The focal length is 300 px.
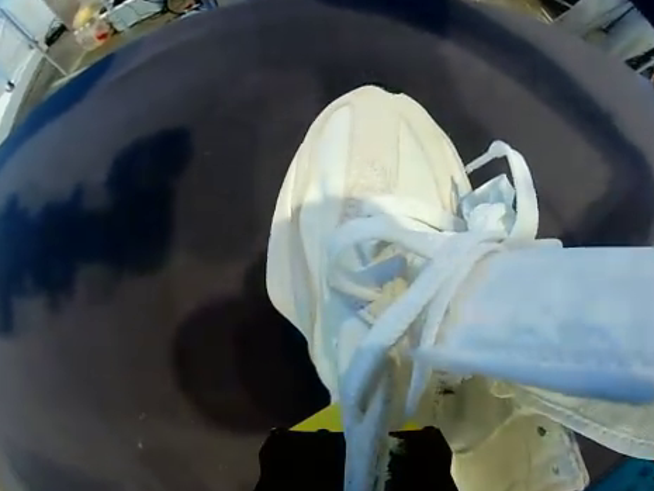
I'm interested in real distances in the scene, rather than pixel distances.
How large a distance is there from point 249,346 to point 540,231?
254mm

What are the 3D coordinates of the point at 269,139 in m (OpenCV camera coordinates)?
(-0.046, -0.083, 0.221)

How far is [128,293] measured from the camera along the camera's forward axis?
204 millimetres

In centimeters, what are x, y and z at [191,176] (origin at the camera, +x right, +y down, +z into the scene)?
(-10.8, -5.7, 21.7)

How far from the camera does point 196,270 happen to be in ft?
0.68

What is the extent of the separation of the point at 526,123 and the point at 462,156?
0.10 meters

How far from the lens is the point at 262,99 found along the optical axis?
0.23 meters

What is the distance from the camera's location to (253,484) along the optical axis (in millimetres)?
179

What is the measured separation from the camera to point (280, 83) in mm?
230

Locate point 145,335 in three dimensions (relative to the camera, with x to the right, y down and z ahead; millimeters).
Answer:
(-148, 66, 199)

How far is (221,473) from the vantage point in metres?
0.18

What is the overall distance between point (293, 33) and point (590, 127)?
345 millimetres

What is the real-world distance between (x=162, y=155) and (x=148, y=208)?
4.8cm

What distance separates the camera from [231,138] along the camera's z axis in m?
0.22

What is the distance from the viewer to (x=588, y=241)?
8.20 inches

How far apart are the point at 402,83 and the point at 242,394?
28.3 cm

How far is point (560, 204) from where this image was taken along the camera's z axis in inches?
8.40

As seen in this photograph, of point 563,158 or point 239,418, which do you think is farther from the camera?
point 563,158

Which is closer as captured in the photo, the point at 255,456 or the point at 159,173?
the point at 255,456

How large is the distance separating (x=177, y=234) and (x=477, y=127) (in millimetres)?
261

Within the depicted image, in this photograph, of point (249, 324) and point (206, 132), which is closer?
point (249, 324)
